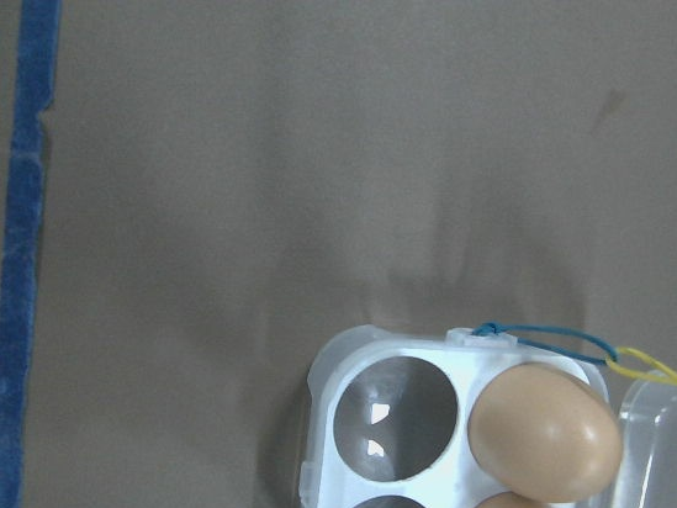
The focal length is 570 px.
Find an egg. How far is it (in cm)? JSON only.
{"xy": [541, 430], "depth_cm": 17.1}
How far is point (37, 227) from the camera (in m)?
0.17
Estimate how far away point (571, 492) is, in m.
0.17
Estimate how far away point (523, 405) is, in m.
0.18
